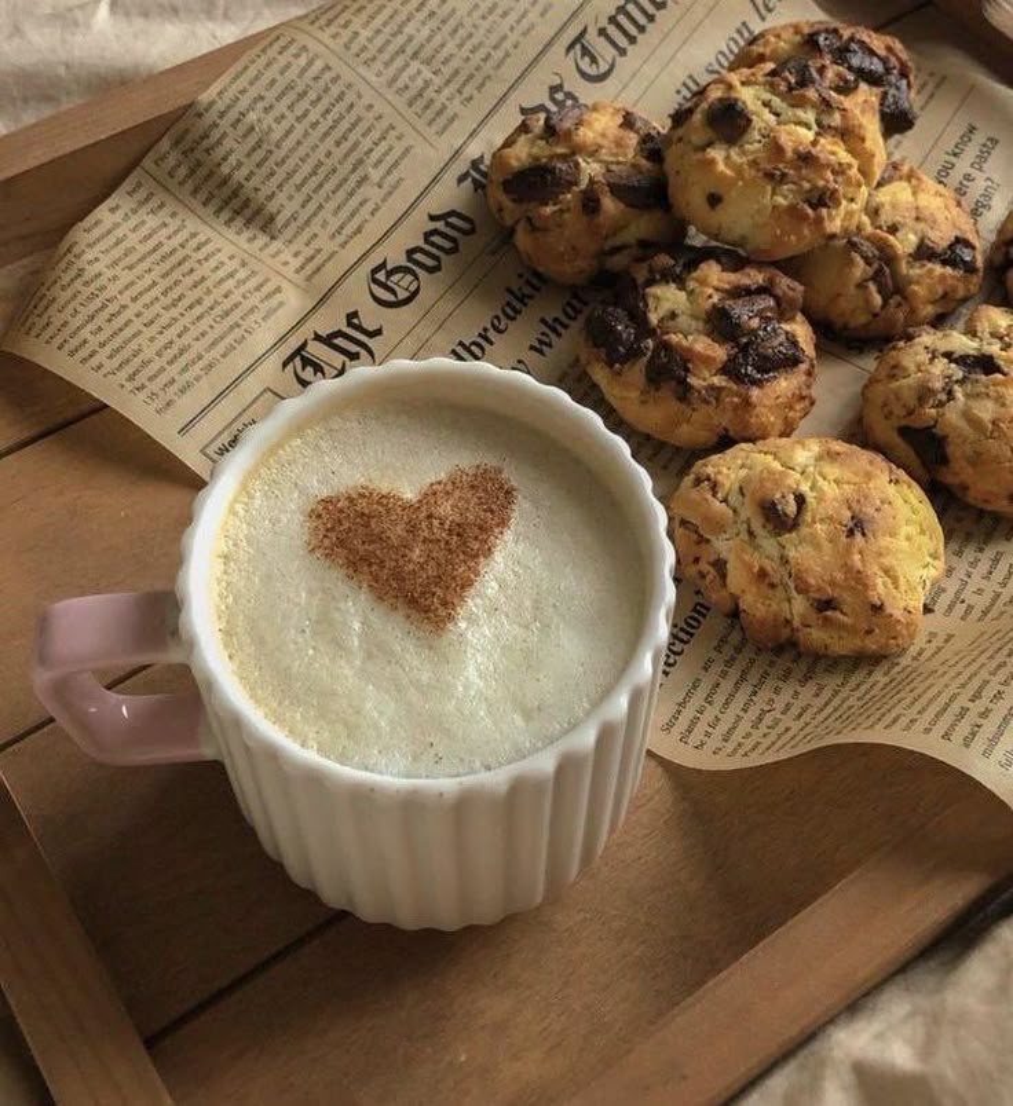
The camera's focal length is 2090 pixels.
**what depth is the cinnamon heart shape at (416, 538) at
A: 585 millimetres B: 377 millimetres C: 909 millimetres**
B

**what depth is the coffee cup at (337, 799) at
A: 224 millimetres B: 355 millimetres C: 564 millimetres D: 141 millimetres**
B

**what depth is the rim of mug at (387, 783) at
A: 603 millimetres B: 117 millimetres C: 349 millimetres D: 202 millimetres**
C

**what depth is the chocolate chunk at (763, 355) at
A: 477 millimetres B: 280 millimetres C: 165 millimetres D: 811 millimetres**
A

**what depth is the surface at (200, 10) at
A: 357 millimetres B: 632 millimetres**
B

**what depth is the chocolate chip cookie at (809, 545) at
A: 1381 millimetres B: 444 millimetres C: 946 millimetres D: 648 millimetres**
B

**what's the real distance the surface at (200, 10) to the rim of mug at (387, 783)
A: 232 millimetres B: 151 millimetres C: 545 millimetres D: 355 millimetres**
D

